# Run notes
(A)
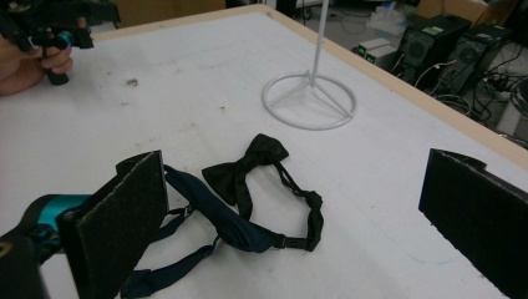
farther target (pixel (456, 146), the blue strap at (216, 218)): Pixel (456, 146)
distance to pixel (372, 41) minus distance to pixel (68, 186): 147.5 cm
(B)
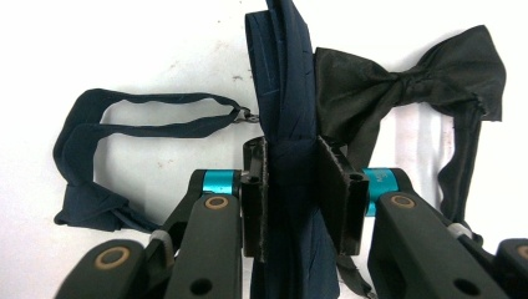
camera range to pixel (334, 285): 10.8 cm
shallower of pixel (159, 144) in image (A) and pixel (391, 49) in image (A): Pixel (159, 144) in image (A)
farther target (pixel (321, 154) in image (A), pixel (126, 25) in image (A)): Pixel (126, 25) in image (A)
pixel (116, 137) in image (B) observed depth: 12.2 cm
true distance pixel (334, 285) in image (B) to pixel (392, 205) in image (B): 5.9 cm
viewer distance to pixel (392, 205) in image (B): 6.7 cm
